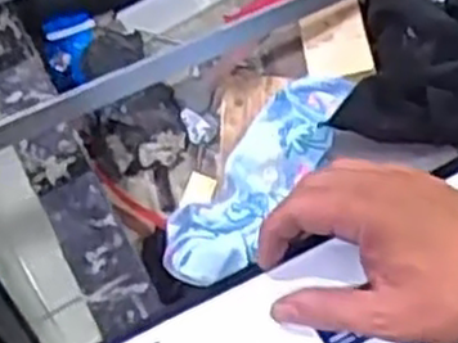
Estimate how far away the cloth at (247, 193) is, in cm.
71.0
